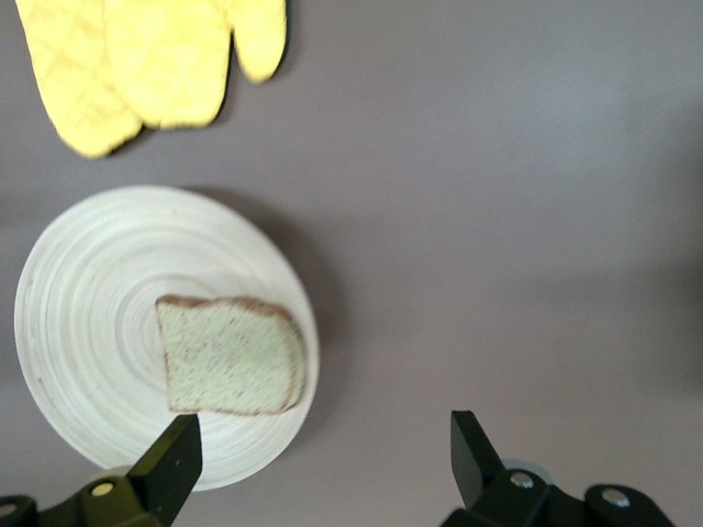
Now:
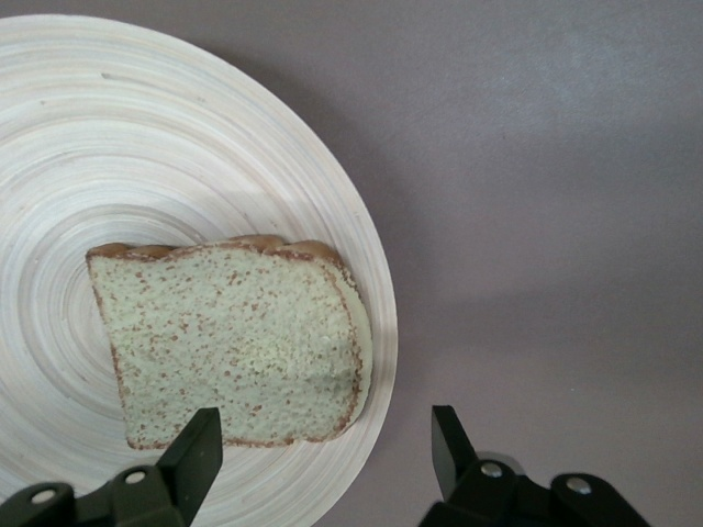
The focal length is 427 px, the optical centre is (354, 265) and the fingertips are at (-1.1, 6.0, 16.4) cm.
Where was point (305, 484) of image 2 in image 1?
[266, 441]
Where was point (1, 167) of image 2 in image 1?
[116, 251]
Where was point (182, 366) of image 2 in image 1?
[202, 366]
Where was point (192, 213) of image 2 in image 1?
[213, 281]
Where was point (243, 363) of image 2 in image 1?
[235, 367]
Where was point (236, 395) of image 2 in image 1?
[230, 385]
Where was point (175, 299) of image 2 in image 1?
[201, 329]
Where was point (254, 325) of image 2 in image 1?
[241, 347]
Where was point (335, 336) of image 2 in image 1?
[282, 357]
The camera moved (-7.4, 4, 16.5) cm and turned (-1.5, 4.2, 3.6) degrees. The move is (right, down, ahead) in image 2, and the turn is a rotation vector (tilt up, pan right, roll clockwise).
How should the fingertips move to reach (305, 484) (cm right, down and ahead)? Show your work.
Same point in image 1: (266, 441)
Lens distortion: small
Without the rotation = (266, 441) rotated by (1.5, -4.2, -3.6) degrees = (245, 437)
Disparity in x = 245 - 305 = -60 px
Pixels from centre = 245 - 354 = -109 px
Depth = (focal length · move right - pixels from centre · move ahead) / disparity = (427 · (-7.4) - (-109) · 16.5) / (-60) = (-3159.8 - (-1798.5)) / (-60) = -1361.3 / (-60) = 22.7 cm
Right of the camera ≈ -2.6 cm
Down from the camera ≈ 11.8 cm
From the fingertips = (right, down, depth) - fingertips = (-2.6, 11.8, 22.7) - (-1.1, 6.0, 16.4) = (-1.5, 5.8, 6.3) cm
Between the fingers? no
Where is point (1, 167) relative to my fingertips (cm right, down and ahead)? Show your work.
Same point in image 1: (116, 251)
Lens distortion: small
Without the rotation = (116, 251) rotated by (1.5, -4.2, -3.6) degrees = (72, 256)
Disparity in y = 256 - 167 = 89 px
Pixels from centre = 256 - 265 = -9 px
Depth = (focal length · move down - pixels from centre · move ahead) / disparity = (427 · 4 - (-9) · 16.5) / 89 = (1708 - (-148.5)) / 89 = 1856.5 / 89 = 20.9 cm
Right of the camera ≈ -17.5 cm
Down from the camera ≈ -4.9 cm
From the fingertips = (right, down, depth) - fingertips = (-17.5, -4.9, 20.9) - (-1.1, 6.0, 16.4) = (-16.4, -10.9, 4.5) cm
Between the fingers? no
